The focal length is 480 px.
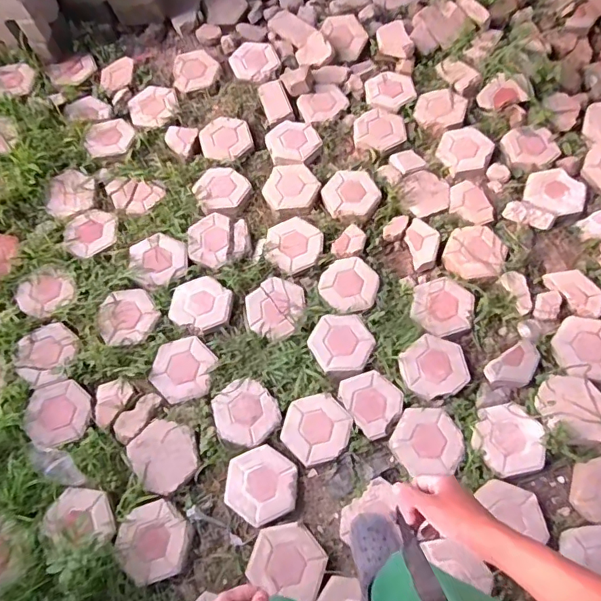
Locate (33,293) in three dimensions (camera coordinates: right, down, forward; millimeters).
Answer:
(-877, -23, 1589)

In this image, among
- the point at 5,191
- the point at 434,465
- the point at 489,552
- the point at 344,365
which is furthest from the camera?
the point at 5,191

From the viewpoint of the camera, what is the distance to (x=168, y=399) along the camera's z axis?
148.6cm

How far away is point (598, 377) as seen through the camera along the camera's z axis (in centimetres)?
149.1

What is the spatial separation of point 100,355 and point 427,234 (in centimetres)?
116.2

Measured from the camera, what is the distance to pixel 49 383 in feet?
4.901

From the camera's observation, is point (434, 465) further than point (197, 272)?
No

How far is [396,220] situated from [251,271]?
1.792ft

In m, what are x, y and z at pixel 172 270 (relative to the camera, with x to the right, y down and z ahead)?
(-0.438, -0.102, 1.652)

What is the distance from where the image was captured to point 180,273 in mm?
1652

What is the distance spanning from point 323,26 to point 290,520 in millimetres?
1827

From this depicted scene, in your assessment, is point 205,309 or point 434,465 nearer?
point 434,465

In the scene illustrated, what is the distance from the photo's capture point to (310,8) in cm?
202.8

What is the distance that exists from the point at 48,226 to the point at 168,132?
0.561m

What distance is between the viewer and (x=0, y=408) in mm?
1429

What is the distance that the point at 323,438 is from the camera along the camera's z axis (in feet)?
4.680

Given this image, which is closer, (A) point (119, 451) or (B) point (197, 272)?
(A) point (119, 451)

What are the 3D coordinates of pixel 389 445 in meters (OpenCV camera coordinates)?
(0.262, 0.428, 1.424)

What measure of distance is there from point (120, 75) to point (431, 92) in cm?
124.0

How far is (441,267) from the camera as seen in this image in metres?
1.656

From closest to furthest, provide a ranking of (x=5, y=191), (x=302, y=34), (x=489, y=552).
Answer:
(x=489, y=552)
(x=5, y=191)
(x=302, y=34)

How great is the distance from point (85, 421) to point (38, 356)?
27.2 centimetres

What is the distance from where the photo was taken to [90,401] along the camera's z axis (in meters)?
1.487
